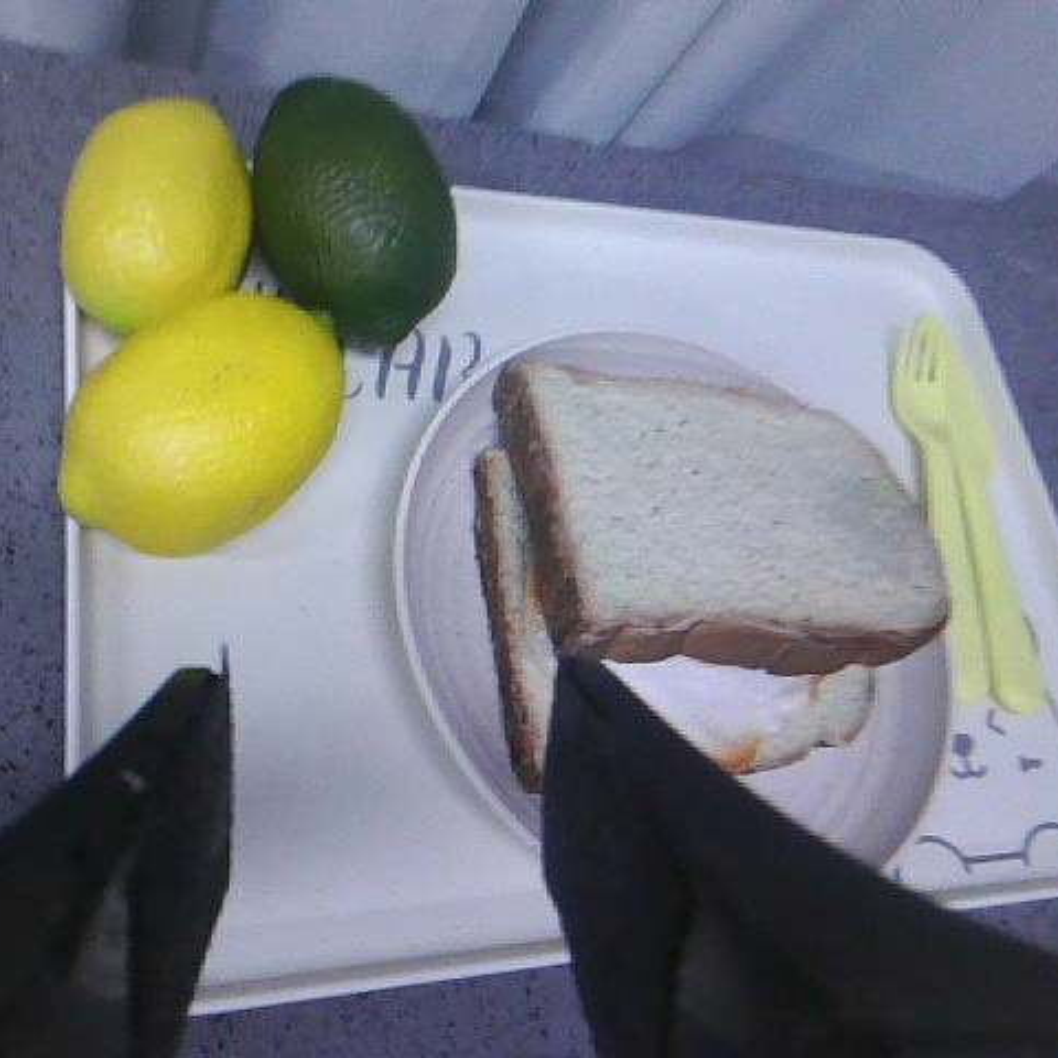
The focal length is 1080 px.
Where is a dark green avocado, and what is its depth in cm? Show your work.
Location: (353, 210)
Edges: (261, 135), (448, 286)
Size in the image = √((448 − 261)² + (286 − 135)²) = 240 px
True size ≈ 7.6 cm
Depth = focal length × true size ÷ size in the image = 1080 × 7.6 ÷ 240 = 34.2 cm
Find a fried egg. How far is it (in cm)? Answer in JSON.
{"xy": [772, 710], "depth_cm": 34.9}
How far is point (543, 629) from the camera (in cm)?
31.7
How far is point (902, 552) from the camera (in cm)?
35.6
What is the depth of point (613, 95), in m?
0.432
